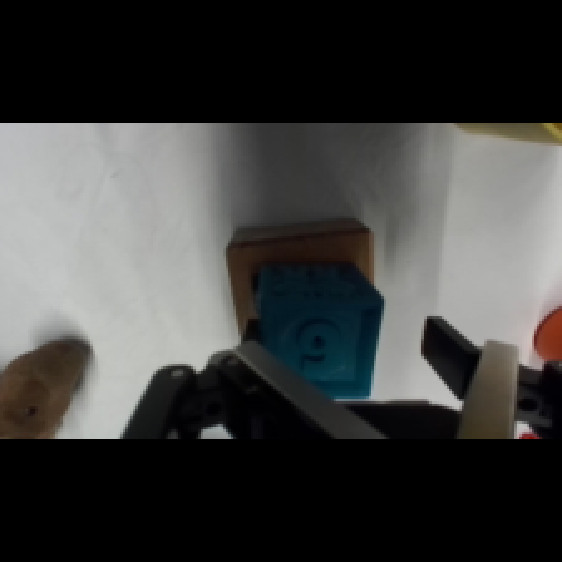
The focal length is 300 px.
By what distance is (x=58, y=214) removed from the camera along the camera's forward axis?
203mm

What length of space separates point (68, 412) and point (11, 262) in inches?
5.32

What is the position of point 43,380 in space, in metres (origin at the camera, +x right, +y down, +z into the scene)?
(-0.155, 0.062, 0.197)

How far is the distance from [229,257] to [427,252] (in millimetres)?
140

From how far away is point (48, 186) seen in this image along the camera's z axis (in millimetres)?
197

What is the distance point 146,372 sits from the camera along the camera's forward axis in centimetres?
24.7

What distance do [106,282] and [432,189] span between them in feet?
0.77

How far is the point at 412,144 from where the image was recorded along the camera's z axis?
191 millimetres

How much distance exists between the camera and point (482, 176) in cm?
19.9

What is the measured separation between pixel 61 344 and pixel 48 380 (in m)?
0.03

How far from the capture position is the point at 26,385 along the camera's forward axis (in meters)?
0.20

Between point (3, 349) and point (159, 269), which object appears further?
point (3, 349)

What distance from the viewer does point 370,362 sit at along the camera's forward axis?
0.473 ft

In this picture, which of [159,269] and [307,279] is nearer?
[307,279]

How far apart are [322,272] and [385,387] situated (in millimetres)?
146

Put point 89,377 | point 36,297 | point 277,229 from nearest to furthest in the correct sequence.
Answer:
point 277,229
point 36,297
point 89,377

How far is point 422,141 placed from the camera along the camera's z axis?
191 mm

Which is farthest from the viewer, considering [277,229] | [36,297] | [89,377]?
[89,377]

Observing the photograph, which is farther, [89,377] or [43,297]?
[89,377]

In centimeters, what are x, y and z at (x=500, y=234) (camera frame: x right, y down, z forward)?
(15.3, -3.5, 21.2)

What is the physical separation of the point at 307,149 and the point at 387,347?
0.16m

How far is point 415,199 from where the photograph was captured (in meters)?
0.20

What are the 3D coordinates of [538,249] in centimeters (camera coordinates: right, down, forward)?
(18.3, -2.5, 21.6)
